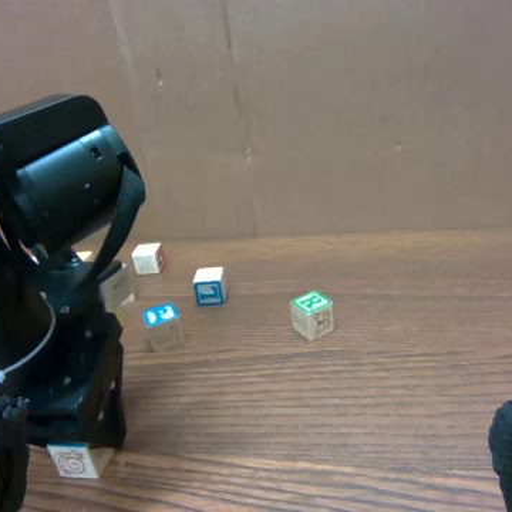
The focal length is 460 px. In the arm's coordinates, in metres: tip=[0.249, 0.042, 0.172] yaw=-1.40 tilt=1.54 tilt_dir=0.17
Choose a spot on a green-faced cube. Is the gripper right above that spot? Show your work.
Green-faced cube: pixel (312, 306)
Spot straight below the gripper: below the image
Error right in the image ≈ 0.017 m
Error up in the image ≈ 0.283 m
Image right, in the arm's axes = (cos(yaw), sin(yaw)) = (cos(-1.40), sin(-1.40)) = (0.170, -0.985)
Image up, in the arm's axes = (-sin(yaw), cos(yaw)) = (0.985, 0.170)
Move = error right * image right + error up * image up = 0.017 * (0.170, -0.985) + 0.283 * (0.985, 0.170) = (0.282, 0.031) m
New position = tip + move = (0.249, 0.042) + (0.282, 0.031) = (0.531, 0.073) m
Length of the move = sqrt(0.282^2 + 0.031^2) = 0.284 m
Lined up (within 0.02 m)? 0.284 >= 0.02, so no
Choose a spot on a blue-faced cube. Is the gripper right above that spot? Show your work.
Blue-faced cube: pixel (211, 289)
Spot straight below the gripper: below the image
Error right in the image ≈ -0.086 m
Error up in the image ≈ 0.353 m
Image right, in the arm's axes = (cos(yaw), sin(yaw)) = (cos(-1.40), sin(-1.40)) = (0.170, -0.985)
Image up, in the arm's axes = (-sin(yaw), cos(yaw)) = (0.985, 0.170)
Move = error right * image right + error up * image up = -0.086 * (0.170, -0.985) + 0.353 * (0.985, 0.170) = (0.333, 0.145) m
New position = tip + move = (0.249, 0.042) + (0.333, 0.145) = (0.582, 0.187) m
Length of the move = sqrt(0.333^2 + 0.145^2) = 0.363 m
Lined up (within 0.02 m)? 0.363 >= 0.02, so no
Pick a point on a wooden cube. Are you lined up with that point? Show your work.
Wooden cube: pixel (81, 461)
Spot straight below the gripper: below the image
Error right in the image ≈ -0.146 m
Error up in the image ≈ 0.140 m
Image right, in the arm's axes = (cos(yaw), sin(yaw)) = (cos(-1.40), sin(-1.40)) = (0.170, -0.985)
Image up, in the arm's axes = (-sin(yaw), cos(yaw)) = (0.985, 0.170)
Move = error right * image right + error up * image up = -0.146 * (0.170, -0.985) + 0.140 * (0.985, 0.170) = (0.113, 0.168) m
New position = tip + move = (0.249, 0.042) + (0.113, 0.168) = (0.362, 0.210) m
Length of the move = sqrt(0.113^2 + 0.168^2) = 0.202 m
Lined up (within 0.02 m)? 0.202 >= 0.02, so no
